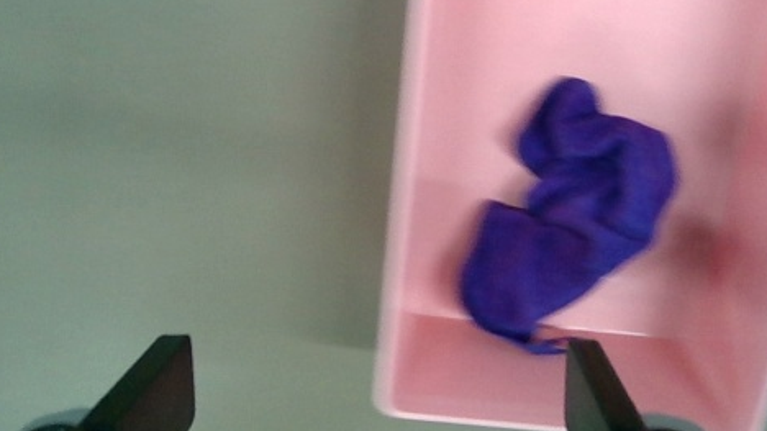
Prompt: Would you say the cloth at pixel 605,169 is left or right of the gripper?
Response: Should be right.

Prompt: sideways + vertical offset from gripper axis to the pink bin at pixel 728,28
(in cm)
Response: Move the gripper 21.4 cm to the right and 9.2 cm up.

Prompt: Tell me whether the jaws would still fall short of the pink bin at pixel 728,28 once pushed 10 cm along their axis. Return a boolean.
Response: True

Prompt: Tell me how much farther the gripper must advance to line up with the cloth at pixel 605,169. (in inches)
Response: 9.8 in from the fingertips.

